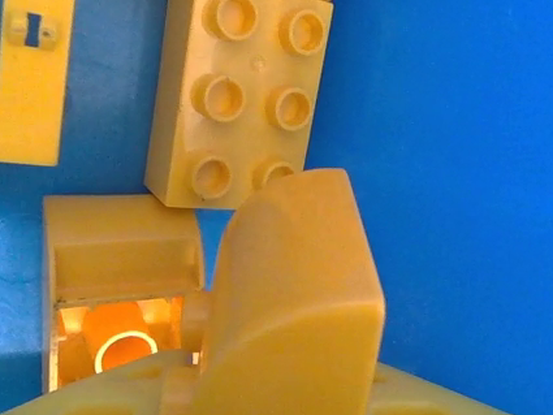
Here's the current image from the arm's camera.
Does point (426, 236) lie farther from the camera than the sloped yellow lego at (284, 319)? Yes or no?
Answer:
yes
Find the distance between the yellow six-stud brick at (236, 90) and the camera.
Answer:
105 mm
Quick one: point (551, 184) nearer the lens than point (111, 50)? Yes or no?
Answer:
yes
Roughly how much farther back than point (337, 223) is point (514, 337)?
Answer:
25 mm
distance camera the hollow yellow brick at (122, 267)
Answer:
105 mm
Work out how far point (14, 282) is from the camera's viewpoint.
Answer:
113 mm
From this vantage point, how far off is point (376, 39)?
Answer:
114 mm
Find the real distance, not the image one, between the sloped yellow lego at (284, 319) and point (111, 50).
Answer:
80 mm
